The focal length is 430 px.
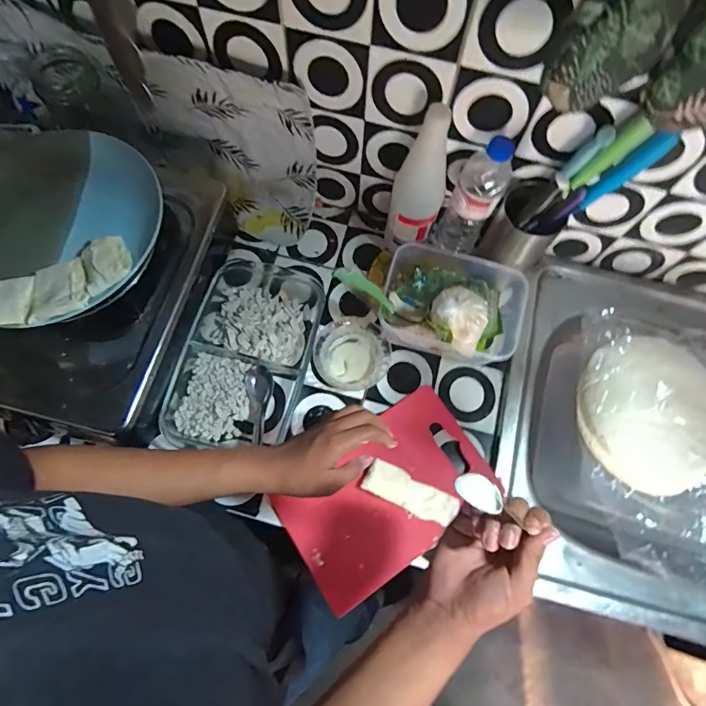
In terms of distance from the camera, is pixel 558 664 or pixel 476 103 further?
pixel 558 664

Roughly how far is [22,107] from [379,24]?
0.566 m

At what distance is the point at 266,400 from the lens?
62.6 centimetres

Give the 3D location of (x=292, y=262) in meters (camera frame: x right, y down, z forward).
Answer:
(-0.103, -0.153, 0.728)

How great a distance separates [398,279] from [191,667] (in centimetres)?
55.0

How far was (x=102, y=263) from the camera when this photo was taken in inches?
19.27

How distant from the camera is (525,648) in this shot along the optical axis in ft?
4.200

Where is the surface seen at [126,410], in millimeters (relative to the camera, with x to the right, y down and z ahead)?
(-265, 68, 505)

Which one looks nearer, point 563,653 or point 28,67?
point 28,67

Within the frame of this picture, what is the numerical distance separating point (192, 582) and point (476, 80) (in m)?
0.577

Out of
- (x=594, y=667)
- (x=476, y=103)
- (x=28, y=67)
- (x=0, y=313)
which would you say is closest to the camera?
(x=0, y=313)

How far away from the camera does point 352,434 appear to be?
0.474 metres

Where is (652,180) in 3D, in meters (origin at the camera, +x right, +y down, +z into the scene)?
(0.372, -0.215, 0.536)

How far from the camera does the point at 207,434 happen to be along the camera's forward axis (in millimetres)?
602

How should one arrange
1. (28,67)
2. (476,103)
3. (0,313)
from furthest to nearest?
(28,67)
(476,103)
(0,313)

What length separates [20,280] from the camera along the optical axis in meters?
0.490

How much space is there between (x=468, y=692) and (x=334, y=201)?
1.401m

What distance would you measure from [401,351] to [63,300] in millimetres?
444

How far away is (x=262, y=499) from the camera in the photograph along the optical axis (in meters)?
0.599

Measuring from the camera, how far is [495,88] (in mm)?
492

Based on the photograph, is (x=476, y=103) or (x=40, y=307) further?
(x=476, y=103)

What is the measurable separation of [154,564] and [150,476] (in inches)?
5.10

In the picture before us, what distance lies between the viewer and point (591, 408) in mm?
585
